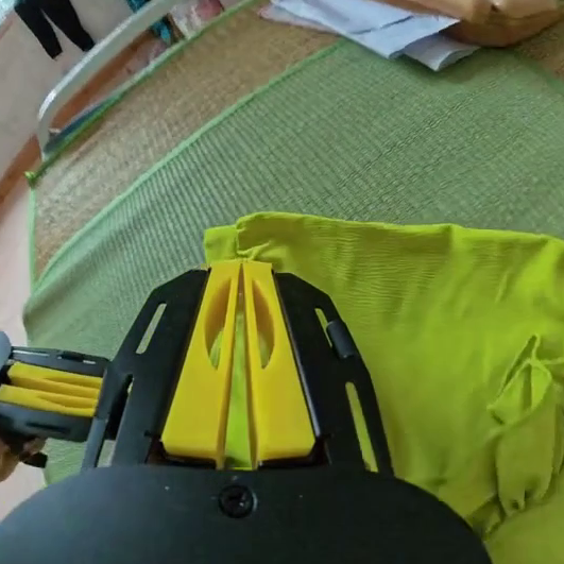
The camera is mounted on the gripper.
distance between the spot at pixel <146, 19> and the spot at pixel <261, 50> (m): 0.274
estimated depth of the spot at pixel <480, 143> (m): 0.209
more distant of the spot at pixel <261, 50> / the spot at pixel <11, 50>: spot at pixel <11, 50>
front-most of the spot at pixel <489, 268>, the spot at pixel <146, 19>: spot at pixel <489, 268>
